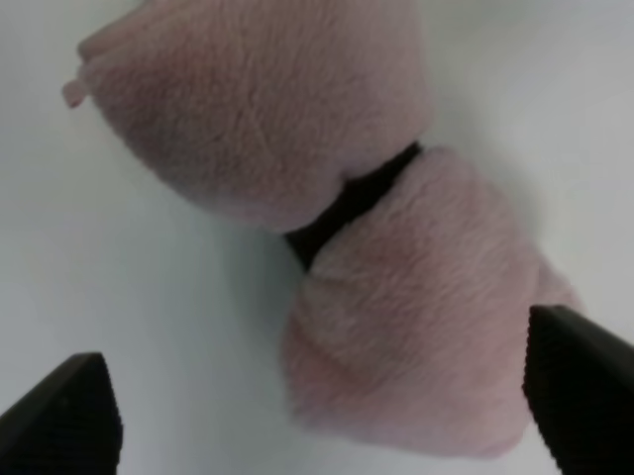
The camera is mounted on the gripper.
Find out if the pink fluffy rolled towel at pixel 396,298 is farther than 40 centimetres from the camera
no
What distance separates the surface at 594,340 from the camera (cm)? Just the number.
9.7
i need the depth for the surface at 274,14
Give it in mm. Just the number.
159
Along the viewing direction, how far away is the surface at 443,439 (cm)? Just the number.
17.8
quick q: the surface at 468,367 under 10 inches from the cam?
yes
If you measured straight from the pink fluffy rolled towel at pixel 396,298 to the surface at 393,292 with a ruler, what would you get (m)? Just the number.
0.002
